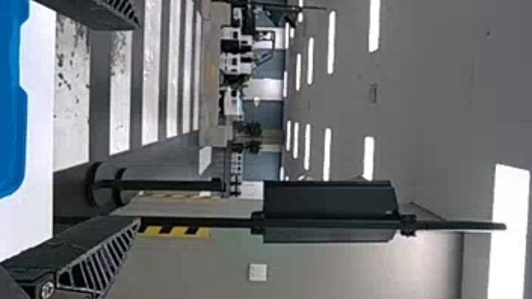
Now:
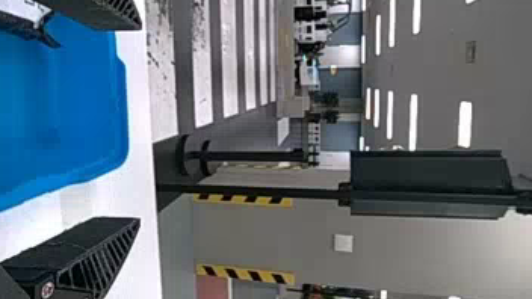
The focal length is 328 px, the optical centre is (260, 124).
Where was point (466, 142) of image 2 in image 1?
[369, 173]
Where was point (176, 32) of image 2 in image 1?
[93, 55]
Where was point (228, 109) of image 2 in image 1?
[147, 136]
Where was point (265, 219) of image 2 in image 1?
[181, 252]
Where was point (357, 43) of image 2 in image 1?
[280, 77]
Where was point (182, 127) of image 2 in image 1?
[93, 154]
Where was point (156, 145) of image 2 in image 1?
[61, 173]
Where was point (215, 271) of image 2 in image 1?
out of view
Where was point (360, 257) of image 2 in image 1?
[274, 286]
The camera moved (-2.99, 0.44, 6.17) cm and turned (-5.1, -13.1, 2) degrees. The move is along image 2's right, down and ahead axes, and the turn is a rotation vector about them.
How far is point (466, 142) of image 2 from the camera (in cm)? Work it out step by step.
In image 1: (369, 173)
Lens distortion: small
With the camera's turn undone = (369, 173) rotated by (5.1, 13.1, -2) degrees = (461, 142)
Shift in x = 461 − 466 = -5 px, too small to triangulate
Depth ≈ 390.2 cm
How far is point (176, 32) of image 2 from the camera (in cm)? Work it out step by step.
In image 1: (93, 55)
Lens distortion: small
With the camera's turn undone = (93, 55) rotated by (5.1, 13.1, -2) degrees = (174, 35)
Shift in y = 35 − 32 = 3 px, too small to triangulate
Depth ≈ 230.0 cm
